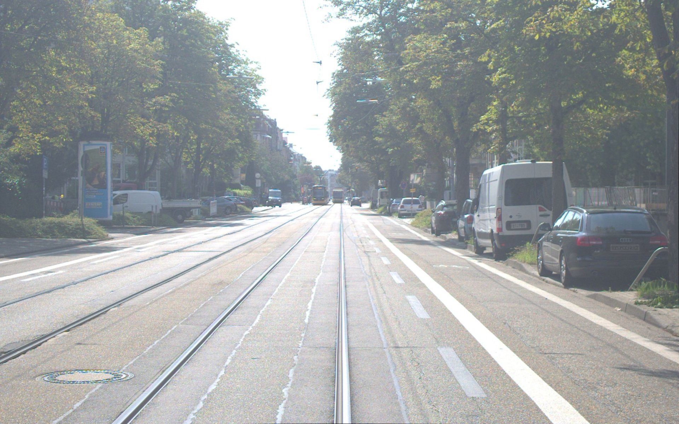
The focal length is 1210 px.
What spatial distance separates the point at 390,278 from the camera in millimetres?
21932

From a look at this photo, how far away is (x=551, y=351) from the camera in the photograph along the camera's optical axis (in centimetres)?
1218

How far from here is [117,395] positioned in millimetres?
9031

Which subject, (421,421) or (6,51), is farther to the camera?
(6,51)

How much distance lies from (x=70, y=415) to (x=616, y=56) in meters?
19.9

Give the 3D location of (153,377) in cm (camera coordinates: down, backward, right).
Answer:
(140, -1006, -153)

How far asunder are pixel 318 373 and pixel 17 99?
1268 inches

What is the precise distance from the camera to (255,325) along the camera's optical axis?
14.0m

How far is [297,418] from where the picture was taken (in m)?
8.31

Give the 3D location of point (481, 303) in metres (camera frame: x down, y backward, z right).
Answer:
(1.34, -17.11, 2.04)

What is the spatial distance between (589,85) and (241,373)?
63.4 feet

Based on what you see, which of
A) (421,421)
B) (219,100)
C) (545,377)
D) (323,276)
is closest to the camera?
(421,421)

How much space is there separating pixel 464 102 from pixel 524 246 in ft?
43.5

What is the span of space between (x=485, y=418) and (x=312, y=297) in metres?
9.51

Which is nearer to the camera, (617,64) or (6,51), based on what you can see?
(617,64)

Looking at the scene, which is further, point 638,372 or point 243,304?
point 243,304

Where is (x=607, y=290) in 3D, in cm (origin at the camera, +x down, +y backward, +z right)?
(142, -2099, 468)

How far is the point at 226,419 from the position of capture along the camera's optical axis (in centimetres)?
825

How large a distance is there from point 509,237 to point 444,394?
21.7 m

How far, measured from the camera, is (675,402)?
29.9 feet

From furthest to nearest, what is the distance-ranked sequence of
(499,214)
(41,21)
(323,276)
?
1. (41,21)
2. (499,214)
3. (323,276)

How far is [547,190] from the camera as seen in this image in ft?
100

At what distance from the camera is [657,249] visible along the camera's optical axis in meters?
20.7
